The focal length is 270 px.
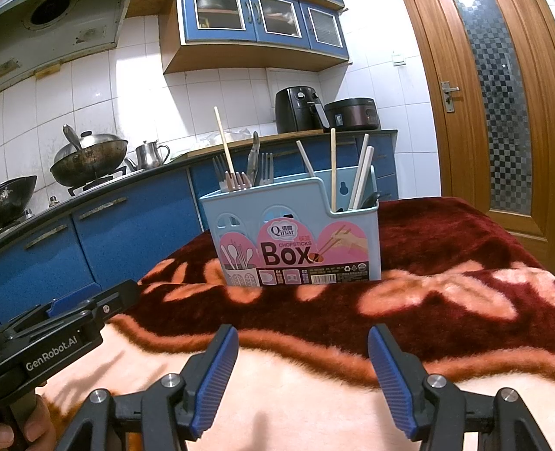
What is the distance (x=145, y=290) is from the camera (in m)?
0.347

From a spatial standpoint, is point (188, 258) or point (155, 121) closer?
point (188, 258)

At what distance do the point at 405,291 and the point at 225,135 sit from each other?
1.013 metres

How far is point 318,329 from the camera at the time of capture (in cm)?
19.2

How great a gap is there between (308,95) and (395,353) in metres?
1.389

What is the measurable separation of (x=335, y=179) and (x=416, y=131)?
1.380 meters

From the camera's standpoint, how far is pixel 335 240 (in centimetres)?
25.2

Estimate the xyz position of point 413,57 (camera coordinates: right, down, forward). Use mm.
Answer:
(736, -1003, 1163)

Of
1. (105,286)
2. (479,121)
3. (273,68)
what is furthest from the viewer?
(273,68)

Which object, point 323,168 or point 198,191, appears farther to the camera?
point 323,168

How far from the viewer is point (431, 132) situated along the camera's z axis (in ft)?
4.158

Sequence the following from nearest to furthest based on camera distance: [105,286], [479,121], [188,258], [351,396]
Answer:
[351,396]
[188,258]
[105,286]
[479,121]

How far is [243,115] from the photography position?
1418 millimetres

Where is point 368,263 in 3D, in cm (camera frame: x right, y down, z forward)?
(9.0, 3.7, 25.3)

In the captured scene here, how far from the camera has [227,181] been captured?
10.28 inches

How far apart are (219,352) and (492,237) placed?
33.5 cm

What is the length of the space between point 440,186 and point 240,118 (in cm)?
120.2

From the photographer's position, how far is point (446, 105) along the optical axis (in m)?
1.131

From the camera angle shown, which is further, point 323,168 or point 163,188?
point 323,168

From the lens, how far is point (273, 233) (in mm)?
266

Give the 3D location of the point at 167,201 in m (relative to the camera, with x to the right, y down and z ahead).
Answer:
(-0.328, -0.077, 0.747)

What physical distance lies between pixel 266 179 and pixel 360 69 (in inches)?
62.51

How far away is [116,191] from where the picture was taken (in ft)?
2.121
